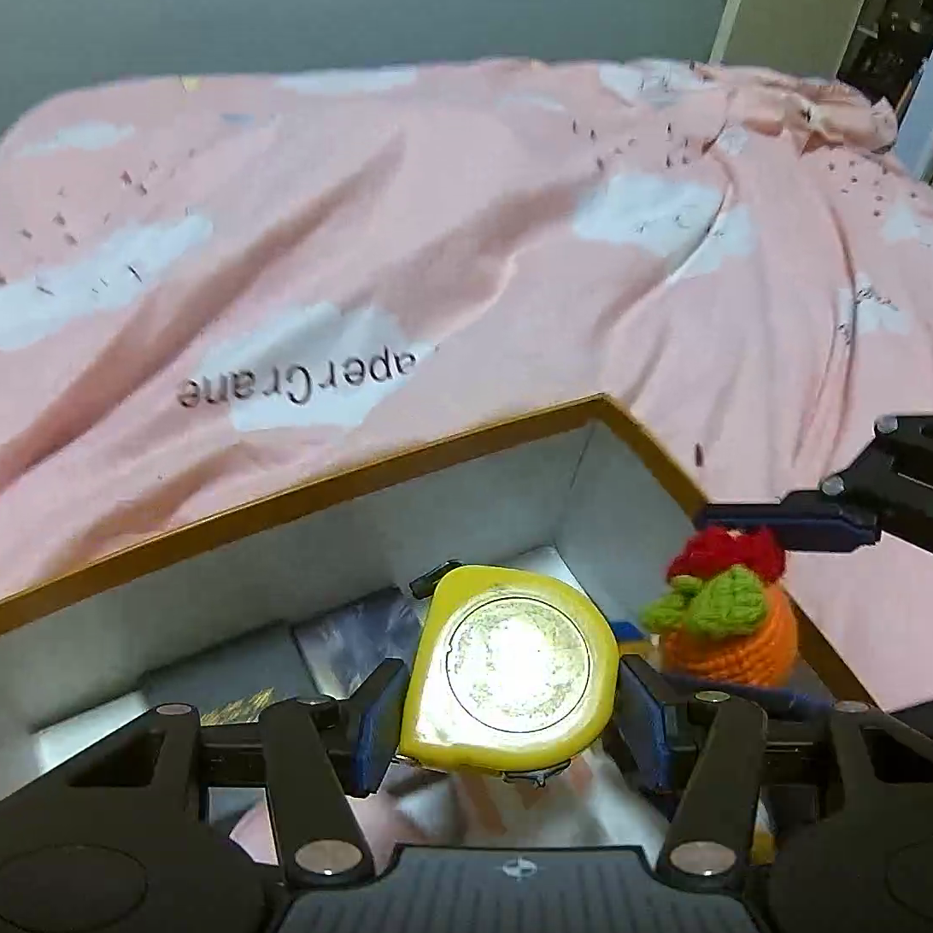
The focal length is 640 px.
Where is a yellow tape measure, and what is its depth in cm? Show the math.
Location: (510, 676)
Endpoints: (414, 659), (616, 691)
Apparent size = √((616 - 414)² + (691 - 659)²) = 205 px
Real size ≈ 4.5 cm
Depth = focal length × real size / apparent size = 640 × 4.5 / 205 = 14.0 cm
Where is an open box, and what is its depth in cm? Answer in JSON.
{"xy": [279, 504], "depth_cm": 22.0}
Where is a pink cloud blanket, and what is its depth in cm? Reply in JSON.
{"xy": [343, 231], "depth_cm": 39.7}
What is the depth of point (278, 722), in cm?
9.4
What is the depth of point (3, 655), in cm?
18.1
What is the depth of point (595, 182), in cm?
50.6
